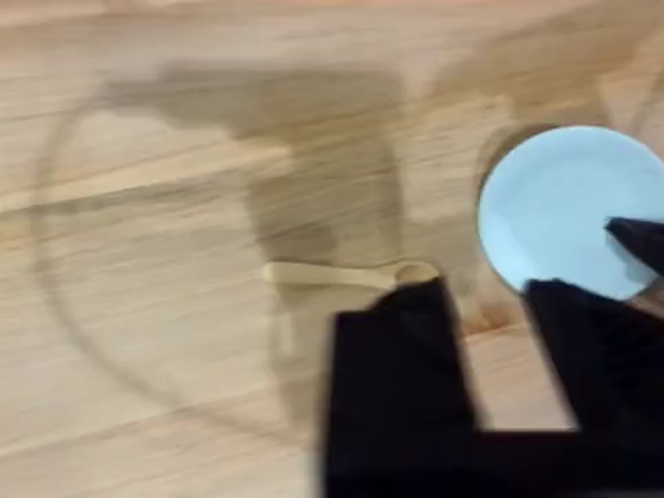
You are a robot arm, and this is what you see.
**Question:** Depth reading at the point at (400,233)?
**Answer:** Approx. 32.0 centimeters

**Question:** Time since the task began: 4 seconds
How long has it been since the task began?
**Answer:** 4 seconds

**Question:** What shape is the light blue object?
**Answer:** The light blue object is round.

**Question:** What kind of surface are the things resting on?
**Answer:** They are resting on a light-coloured wooden surface.

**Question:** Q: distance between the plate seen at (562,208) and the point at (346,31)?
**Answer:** Approx. 17.4 centimeters

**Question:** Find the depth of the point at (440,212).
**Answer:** Approx. 32.2 centimeters

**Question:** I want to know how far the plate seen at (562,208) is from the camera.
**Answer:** Approx. 31.5 centimeters

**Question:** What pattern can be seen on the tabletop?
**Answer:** Wood grain

